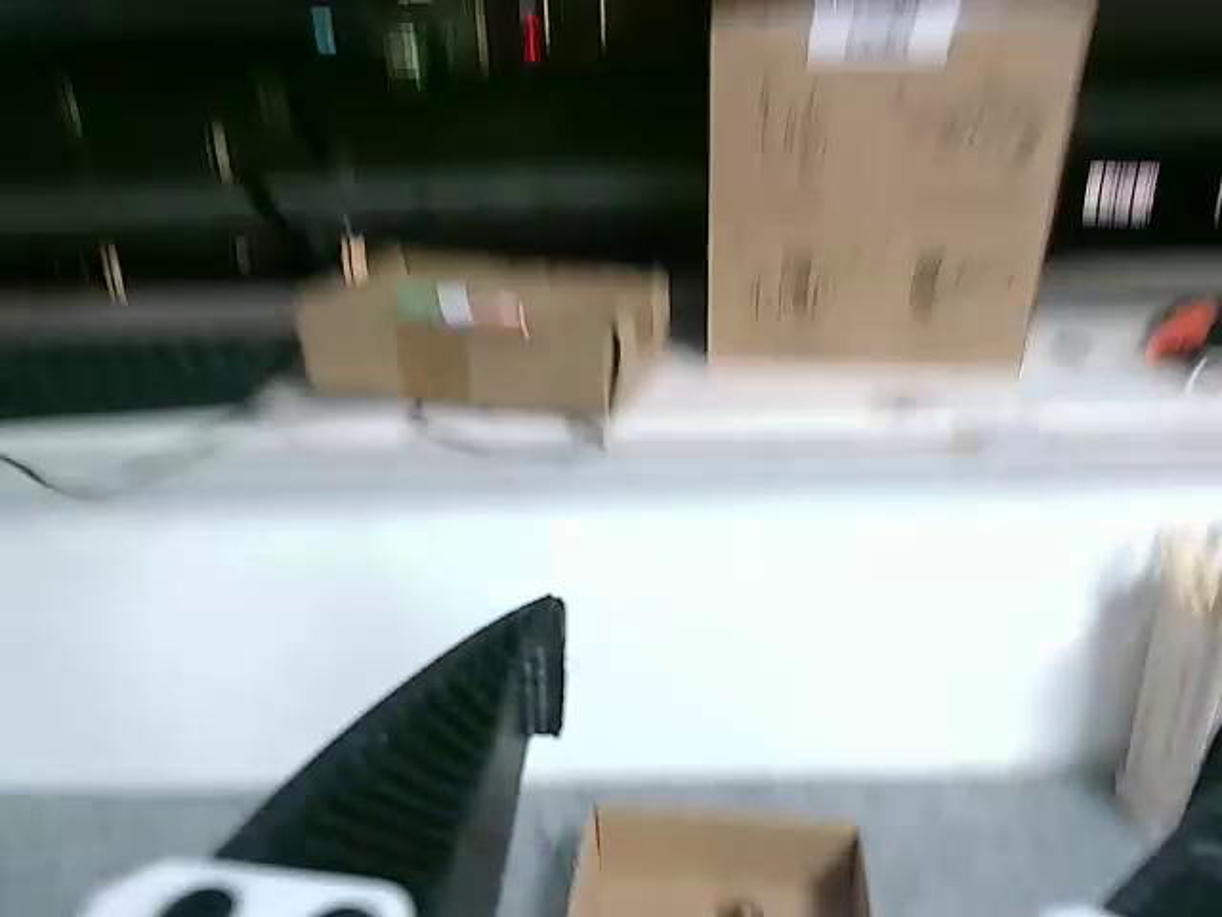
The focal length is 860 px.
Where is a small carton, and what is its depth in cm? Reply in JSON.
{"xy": [478, 335], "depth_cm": 43.1}
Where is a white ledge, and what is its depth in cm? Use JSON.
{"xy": [611, 631], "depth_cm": 55.5}
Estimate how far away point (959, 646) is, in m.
0.557
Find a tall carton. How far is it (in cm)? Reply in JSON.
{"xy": [888, 182], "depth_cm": 45.1}
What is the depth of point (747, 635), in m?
0.556
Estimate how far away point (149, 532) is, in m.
0.526
